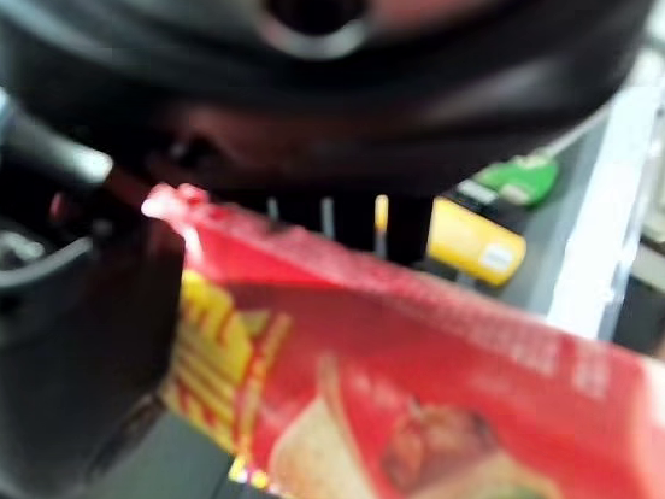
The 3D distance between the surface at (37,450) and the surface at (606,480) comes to 3.9 in.
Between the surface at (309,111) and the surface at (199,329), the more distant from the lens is the surface at (199,329).
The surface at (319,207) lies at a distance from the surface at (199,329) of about 1.7 in.
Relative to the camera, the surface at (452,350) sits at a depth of 2.7 in.
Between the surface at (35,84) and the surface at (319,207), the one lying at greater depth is the surface at (319,207).
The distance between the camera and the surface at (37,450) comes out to 2.5 in.
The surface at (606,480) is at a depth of 2.2 in.
